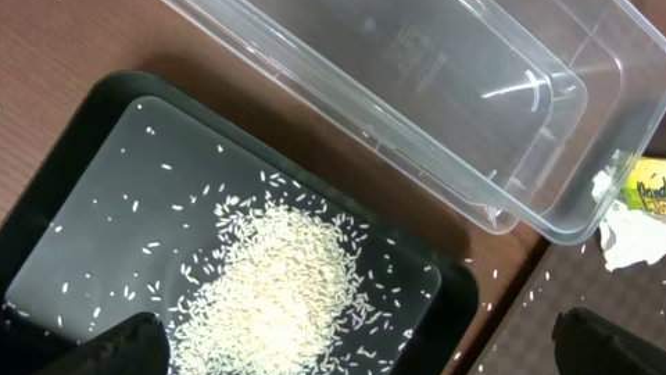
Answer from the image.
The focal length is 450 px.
* **the black tray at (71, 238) distance from fingertips (mm):** 247
